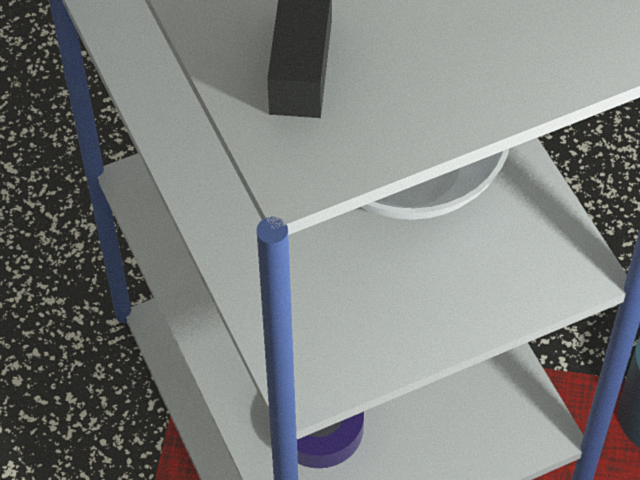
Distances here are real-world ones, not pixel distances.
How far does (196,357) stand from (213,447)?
0.665 ft

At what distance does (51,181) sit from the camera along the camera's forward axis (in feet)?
4.93

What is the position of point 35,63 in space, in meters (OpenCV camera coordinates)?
(-0.255, -0.158, 1.571)

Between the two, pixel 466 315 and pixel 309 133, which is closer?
pixel 309 133

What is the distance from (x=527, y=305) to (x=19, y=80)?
736 mm

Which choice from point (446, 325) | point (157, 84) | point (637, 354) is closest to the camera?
point (446, 325)

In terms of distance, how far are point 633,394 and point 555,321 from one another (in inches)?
15.37

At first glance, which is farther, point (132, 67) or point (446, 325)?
point (132, 67)

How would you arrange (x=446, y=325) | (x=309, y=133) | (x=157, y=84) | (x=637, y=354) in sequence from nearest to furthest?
(x=309, y=133) < (x=446, y=325) < (x=157, y=84) < (x=637, y=354)

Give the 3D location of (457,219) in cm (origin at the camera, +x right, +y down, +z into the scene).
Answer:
(7.8, -1.2, 98.7)

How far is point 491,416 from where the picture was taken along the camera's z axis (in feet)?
3.75

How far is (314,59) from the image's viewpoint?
762 millimetres

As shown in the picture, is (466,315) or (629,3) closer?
(629,3)

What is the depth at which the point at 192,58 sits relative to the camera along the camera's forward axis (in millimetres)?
796

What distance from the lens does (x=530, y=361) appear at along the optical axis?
3.824 ft

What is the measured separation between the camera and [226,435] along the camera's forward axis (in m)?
1.14

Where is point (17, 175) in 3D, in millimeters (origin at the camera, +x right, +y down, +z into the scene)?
(-260, -55, 1506)

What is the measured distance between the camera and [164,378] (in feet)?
4.55

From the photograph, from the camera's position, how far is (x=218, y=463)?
1347 mm

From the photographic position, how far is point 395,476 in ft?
3.68

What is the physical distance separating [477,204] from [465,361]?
101 mm

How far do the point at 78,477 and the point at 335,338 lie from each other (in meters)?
0.47

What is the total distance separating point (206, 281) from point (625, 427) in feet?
1.68
